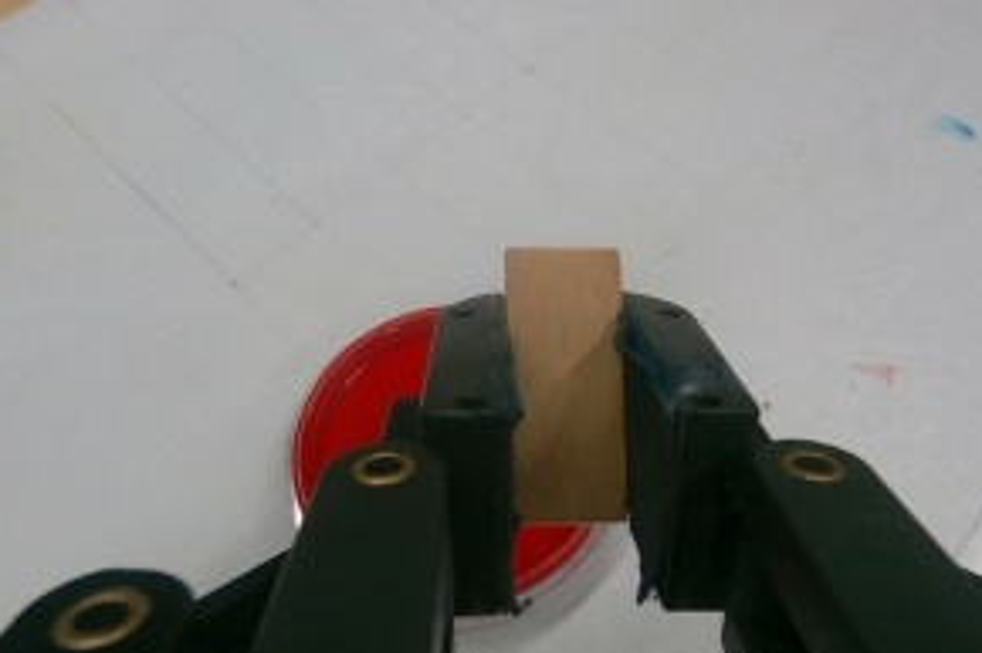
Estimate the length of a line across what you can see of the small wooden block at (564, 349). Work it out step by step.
Physical size ≈ 3.9 cm
Endpoints: (562, 247), (569, 521)
Size in pixels = √((569 - 562)² + (521 - 247)²) = 274 px
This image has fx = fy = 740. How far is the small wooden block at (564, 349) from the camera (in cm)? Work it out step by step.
Distance = focal length · physical size / size in pixels = 740 · 3.9 / 274 = 10.5 cm
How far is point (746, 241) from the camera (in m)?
0.215
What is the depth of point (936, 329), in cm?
20.1
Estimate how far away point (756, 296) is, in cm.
20.7
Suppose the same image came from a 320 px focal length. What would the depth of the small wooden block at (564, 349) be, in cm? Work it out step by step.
Distance = focal length · physical size / size in pixels = 320 · 3.9 / 274 = 4.6 cm
